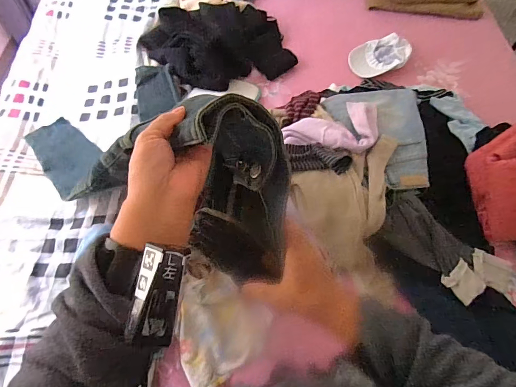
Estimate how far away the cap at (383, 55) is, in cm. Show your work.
Opposite edges: (349, 68), (411, 45)
Actual size: about 24.7 cm
Apparent size = sqrt((411 - 349)^2 + (68 - 45)^2) = 66 px
Focal length: about 340 px
Distance from the camera = focal length * actual size / apparent size = 340 * 24.7 / 66 = 127.2 cm
